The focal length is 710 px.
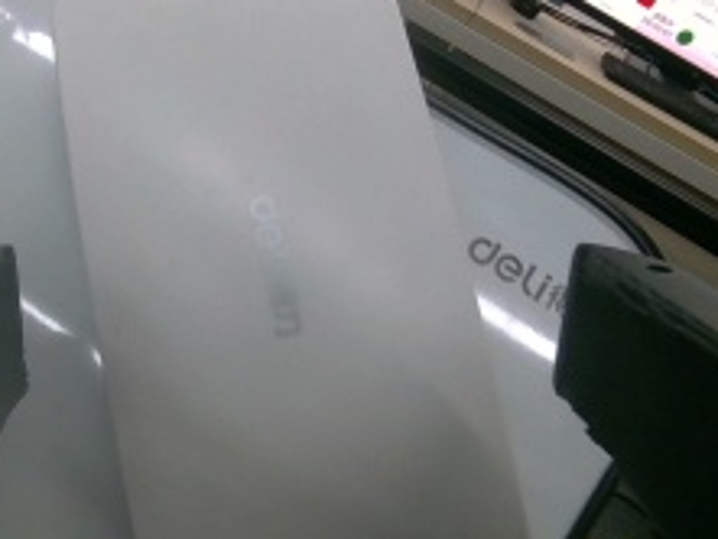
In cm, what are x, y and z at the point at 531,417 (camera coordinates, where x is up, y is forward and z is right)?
(-2.8, 14.4, 3.2)

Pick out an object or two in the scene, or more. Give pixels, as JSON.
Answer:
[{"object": "eraser", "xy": [274, 290]}]

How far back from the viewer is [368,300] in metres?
0.09

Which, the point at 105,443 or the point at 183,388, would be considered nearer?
the point at 183,388

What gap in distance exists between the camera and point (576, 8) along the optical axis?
1.68 meters

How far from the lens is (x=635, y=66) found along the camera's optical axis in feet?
5.51

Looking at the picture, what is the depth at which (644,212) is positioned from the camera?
3.439 ft

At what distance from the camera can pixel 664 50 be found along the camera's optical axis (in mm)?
1673

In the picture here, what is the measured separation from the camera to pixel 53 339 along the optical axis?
139mm

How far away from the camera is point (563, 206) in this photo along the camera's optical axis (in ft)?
0.49

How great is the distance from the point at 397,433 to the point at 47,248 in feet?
0.31

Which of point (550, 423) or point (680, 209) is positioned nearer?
point (550, 423)

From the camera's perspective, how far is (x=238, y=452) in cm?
8.8

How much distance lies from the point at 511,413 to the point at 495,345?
1.3cm

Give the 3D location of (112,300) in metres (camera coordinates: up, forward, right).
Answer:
(-0.004, 0.087, -0.032)

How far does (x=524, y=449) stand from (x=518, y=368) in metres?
0.01

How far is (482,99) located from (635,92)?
24.54 inches
